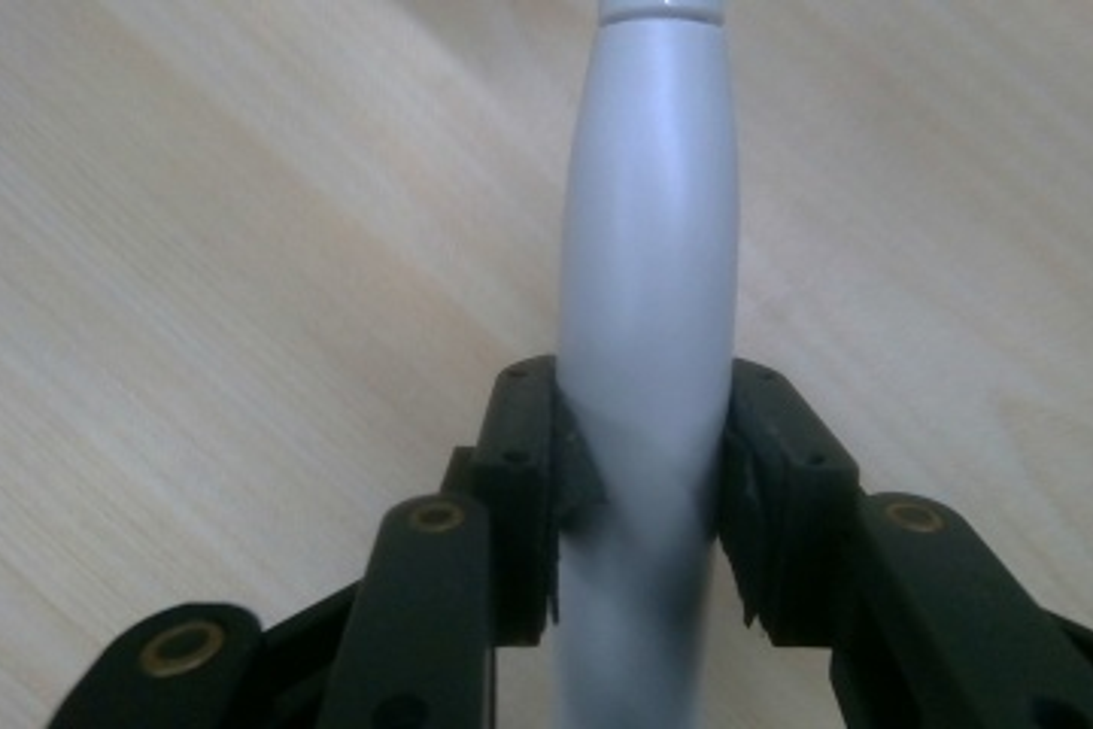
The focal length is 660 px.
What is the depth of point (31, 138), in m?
0.161
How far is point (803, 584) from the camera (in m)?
0.076
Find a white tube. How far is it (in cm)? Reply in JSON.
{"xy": [651, 205], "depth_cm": 8.2}
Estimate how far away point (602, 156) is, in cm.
8.4
